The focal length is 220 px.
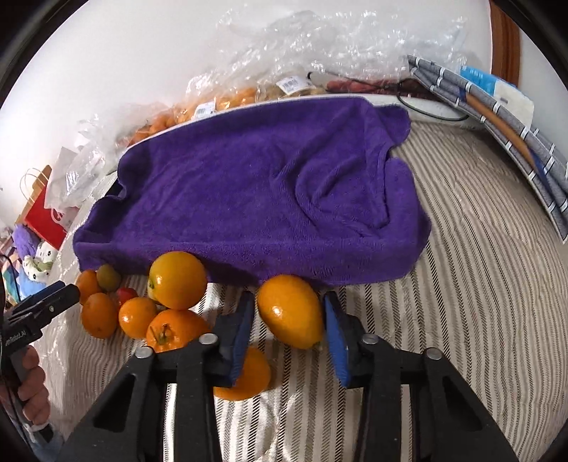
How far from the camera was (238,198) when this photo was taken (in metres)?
0.186

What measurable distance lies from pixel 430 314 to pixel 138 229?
269 millimetres

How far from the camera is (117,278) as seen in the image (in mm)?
162

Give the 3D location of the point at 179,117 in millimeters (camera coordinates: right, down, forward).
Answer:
(-210, -240, 337)

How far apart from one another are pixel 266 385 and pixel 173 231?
0.153 m

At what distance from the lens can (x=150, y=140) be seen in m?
0.272

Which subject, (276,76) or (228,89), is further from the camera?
(228,89)

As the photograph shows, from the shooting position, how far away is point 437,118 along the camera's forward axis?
0.191 metres

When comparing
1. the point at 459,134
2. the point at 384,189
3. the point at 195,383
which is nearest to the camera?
the point at 195,383

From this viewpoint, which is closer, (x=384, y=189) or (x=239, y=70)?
(x=384, y=189)

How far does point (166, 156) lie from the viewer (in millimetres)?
271

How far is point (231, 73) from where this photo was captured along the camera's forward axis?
0.992 ft

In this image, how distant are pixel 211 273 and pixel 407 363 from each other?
0.119 meters

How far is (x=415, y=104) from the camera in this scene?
202mm

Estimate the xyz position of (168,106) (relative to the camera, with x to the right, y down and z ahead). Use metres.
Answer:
(-0.271, -0.305, 0.368)

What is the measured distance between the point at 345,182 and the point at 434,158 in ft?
0.379

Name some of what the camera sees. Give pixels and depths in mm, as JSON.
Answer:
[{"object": "oval orange fruit", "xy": [291, 311], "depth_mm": 99}]

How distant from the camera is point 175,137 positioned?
0.869 feet
